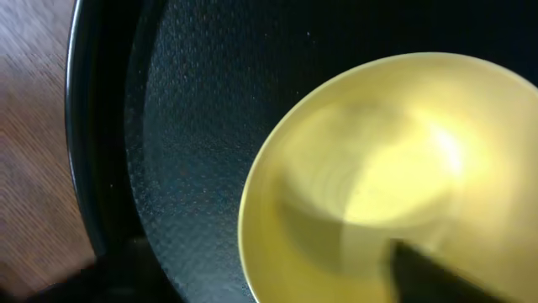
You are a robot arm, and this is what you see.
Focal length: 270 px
Operator: From the wrist camera view, how far is the bowl near (379,168) from the fingertips?
Robot: approximately 7.2 cm
